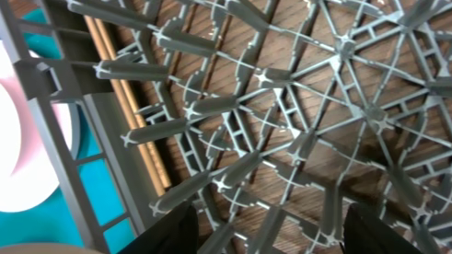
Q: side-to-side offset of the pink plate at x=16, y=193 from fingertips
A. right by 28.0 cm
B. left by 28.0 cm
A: B
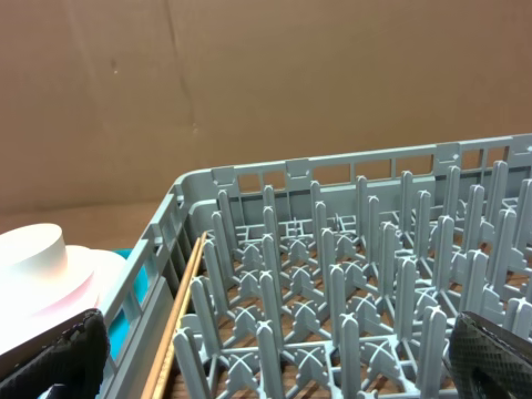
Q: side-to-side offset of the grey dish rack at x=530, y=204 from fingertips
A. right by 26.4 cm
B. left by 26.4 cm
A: A
